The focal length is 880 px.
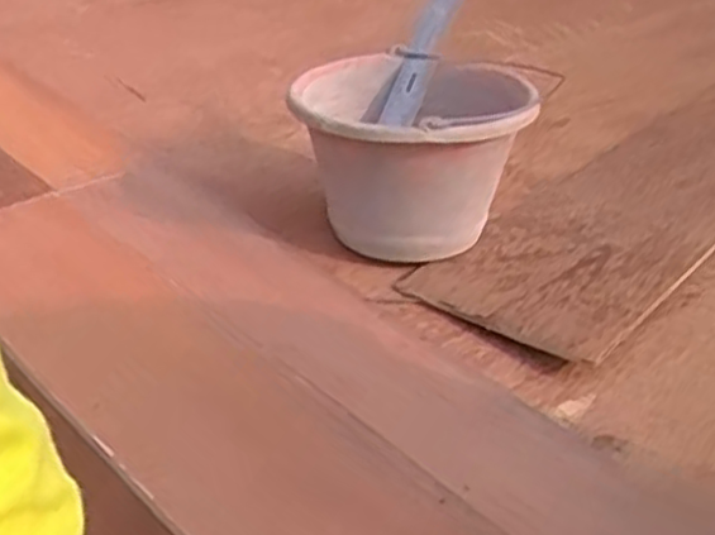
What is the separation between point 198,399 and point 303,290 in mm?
172

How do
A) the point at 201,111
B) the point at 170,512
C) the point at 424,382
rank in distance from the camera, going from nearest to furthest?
1. the point at 170,512
2. the point at 424,382
3. the point at 201,111

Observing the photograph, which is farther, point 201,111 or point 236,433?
point 201,111

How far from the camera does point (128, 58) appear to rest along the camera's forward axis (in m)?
1.508

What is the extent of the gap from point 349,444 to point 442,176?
11.16 inches

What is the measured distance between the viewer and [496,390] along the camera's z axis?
76.3 cm

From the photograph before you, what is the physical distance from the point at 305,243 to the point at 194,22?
2.461 feet

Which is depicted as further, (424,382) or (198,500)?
(424,382)

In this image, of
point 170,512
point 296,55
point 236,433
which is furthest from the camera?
point 296,55

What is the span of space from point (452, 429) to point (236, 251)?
333 mm

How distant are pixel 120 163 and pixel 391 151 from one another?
0.343 metres

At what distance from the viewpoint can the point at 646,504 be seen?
659mm

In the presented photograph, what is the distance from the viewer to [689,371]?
0.831m

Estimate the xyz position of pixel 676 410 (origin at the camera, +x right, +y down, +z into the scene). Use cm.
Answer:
(27.5, 12.3, 76.7)

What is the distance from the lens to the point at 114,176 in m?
0.996

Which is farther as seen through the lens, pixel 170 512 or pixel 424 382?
pixel 424 382

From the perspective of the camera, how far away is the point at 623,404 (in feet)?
2.508

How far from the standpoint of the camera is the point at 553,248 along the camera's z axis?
3.140 ft

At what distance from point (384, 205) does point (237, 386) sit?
24.8 cm

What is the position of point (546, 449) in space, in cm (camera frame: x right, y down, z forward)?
(14.8, 14.3, 69.7)

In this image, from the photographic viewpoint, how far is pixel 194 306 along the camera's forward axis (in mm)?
837

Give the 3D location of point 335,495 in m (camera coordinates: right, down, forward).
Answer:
(-0.015, 0.163, 0.632)

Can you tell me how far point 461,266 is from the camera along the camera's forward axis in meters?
0.932
